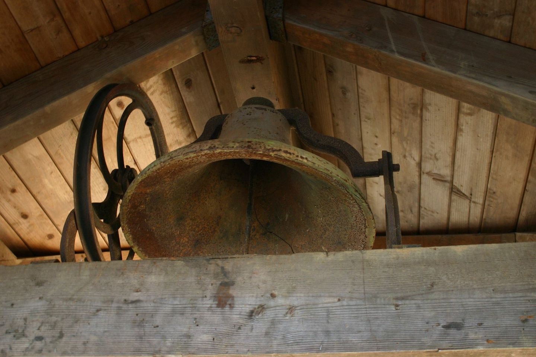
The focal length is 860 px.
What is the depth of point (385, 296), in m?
1.953
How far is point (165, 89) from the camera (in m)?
3.271
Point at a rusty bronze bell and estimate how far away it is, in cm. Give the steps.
Location: (223, 187)
Endpoints: (73, 185), (395, 196)
Apparent size = √((395 − 73)² + (196 − 185)²) = 322 px
True size ≈ 88.0 cm
Depth = focal length × true size ÷ apparent size = 860 × 88.0 ÷ 322 = 235.0 cm
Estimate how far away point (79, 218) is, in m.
2.238
